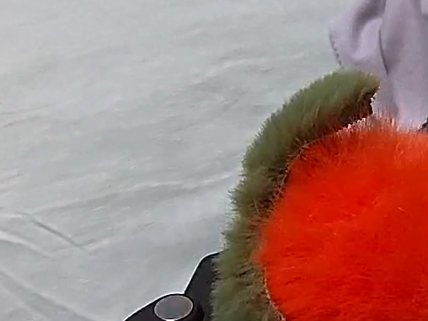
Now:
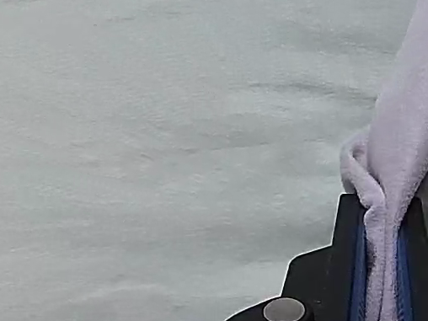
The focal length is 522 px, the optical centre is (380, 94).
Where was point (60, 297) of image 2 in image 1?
[189, 75]
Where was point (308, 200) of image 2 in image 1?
out of view
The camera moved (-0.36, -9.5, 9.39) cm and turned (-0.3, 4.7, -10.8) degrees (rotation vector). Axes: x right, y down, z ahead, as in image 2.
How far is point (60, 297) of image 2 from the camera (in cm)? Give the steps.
In image 1: (189, 75)
Lens distortion: too large to triangulate
Depth: about 13.6 cm
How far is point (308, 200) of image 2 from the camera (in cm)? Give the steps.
In image 1: out of view, so can't triangulate
Depth: about 16.7 cm
